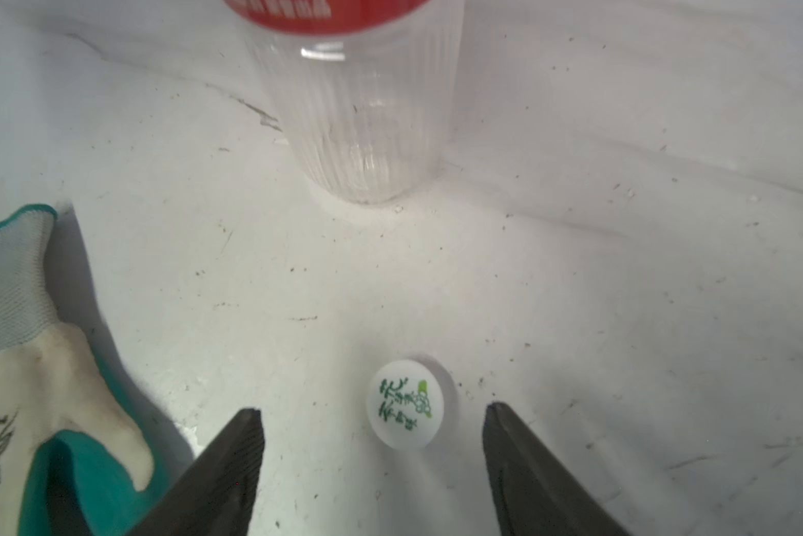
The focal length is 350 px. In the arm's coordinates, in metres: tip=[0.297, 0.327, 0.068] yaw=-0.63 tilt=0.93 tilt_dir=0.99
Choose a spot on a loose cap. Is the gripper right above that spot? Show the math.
Loose cap: pixel (405, 404)
Spot straight below the gripper: (379, 421)
Offset right in the image ~ 0.010 m
Offset up in the image ~ 0.005 m
Image right, in the arm's axes = (cos(yaw), sin(yaw)) = (cos(-0.63), sin(-0.63)) = (0.808, -0.589)
Image up, in the arm's axes = (-sin(yaw), cos(yaw)) = (0.589, 0.808)
Move = offset right * image right + offset up * image up = 0.010 * (0.808, -0.589) + 0.005 * (0.589, 0.808) = (0.011, -0.002) m
New position = tip + move = (0.297, 0.327) + (0.011, -0.002) = (0.308, 0.325) m
Length of the move = sqrt(0.011**2 + (-0.002)**2) = 0.011 m
Lined up (within 0.02 m)? 0.011 < 0.02, so yes
